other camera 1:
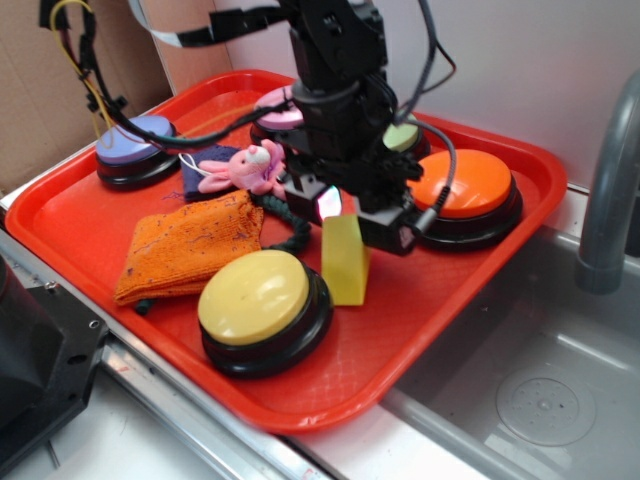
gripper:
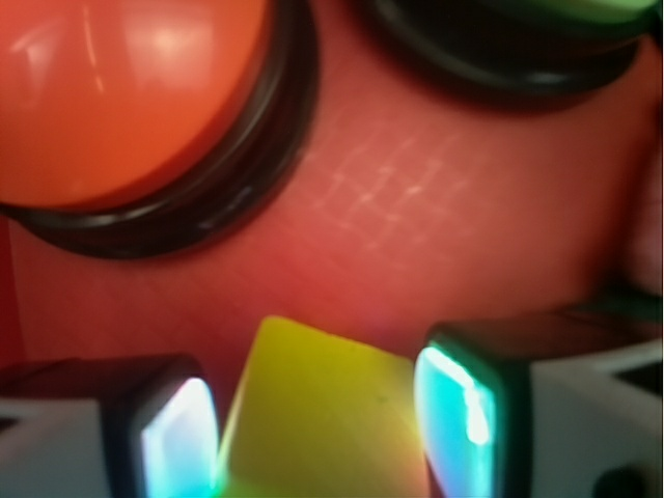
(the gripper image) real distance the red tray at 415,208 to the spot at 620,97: 6.5 centimeters.
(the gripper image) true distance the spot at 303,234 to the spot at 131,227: 3.7 centimeters.
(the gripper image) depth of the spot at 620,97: 8.1 centimeters.
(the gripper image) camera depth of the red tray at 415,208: 8.2 centimeters.
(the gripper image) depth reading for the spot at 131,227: 6.8 centimeters.
